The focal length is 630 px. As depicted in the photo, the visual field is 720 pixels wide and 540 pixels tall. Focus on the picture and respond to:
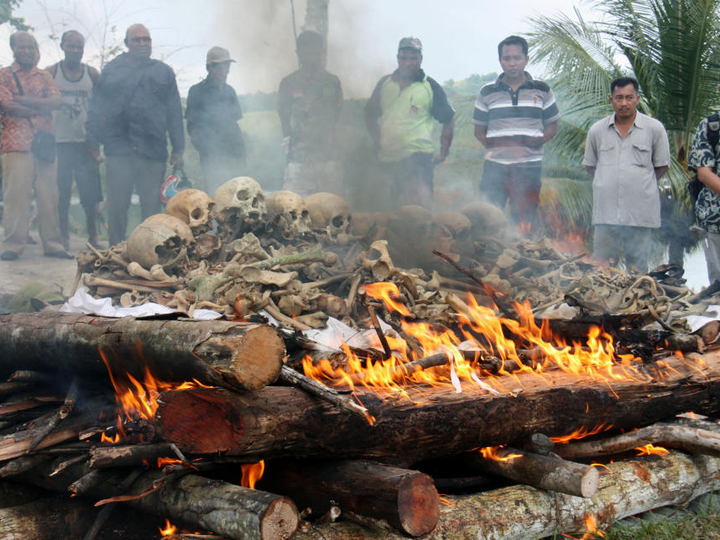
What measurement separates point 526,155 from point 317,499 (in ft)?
19.5

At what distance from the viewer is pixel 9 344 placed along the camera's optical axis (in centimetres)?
302

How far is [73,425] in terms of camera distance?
2.60 meters

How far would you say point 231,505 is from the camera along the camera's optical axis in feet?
7.20

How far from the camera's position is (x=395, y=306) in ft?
12.3

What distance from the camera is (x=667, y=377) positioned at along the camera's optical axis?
3.33 m

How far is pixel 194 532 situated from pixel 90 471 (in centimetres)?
49

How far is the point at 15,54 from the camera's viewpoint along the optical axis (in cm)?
743

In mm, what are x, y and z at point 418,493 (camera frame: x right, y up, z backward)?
(206, -784, -2234)

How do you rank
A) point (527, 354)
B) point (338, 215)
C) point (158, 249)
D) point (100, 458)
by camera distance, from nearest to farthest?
point (100, 458) < point (527, 354) < point (158, 249) < point (338, 215)

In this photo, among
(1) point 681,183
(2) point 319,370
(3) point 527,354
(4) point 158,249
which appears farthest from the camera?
(1) point 681,183

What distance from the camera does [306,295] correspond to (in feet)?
16.0

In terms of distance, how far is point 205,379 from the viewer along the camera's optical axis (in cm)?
219

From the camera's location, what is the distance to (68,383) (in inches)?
116

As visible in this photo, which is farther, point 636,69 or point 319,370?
point 636,69

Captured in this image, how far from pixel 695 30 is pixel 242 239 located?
868 centimetres

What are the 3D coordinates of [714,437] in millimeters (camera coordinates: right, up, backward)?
(1698, -802, -3071)

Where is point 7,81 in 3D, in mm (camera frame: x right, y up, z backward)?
(-4217, 2253, -7513)

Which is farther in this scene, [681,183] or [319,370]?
[681,183]

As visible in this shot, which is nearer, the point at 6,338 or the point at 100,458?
the point at 100,458

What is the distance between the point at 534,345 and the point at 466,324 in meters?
0.42

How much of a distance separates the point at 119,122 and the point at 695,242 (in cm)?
1209

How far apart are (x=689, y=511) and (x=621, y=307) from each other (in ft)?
6.61
